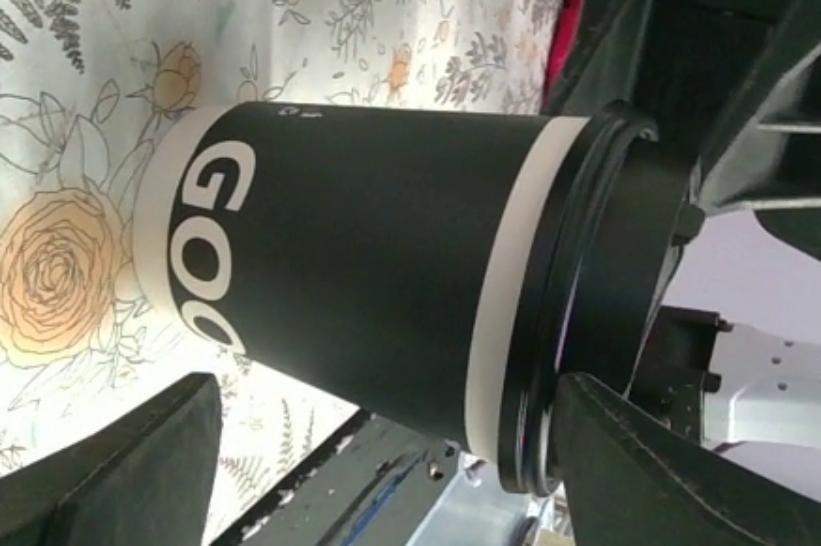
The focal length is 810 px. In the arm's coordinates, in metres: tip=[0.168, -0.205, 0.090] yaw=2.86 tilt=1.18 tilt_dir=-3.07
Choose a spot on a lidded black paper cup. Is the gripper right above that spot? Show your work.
Lidded black paper cup: at (372, 278)
Spot straight below the gripper: (50, 282)
Gap right in the picture ≈ 0.020 m
Gap up in the picture ≈ 0.008 m
Picture right, in the arm's axes = (cos(yaw), sin(yaw)) = (cos(2.86), sin(2.86)) = (-0.961, 0.278)
Picture up, in the arm's axes = (-sin(yaw), cos(yaw)) = (-0.278, -0.961)
Move = gap right × picture right + gap up × picture up = 0.020 × (-0.961, 0.278) + 0.008 × (-0.278, -0.961) = (-0.021, -0.002) m
Goal = tip + move = (0.168, -0.205) + (-0.021, -0.002) = (0.147, -0.207) m
Length of the move = √((-0.021)² + (-0.002)²) = 0.021 m
Lined up (within 0.02 m)? 0.021 ≥ 0.02, so no
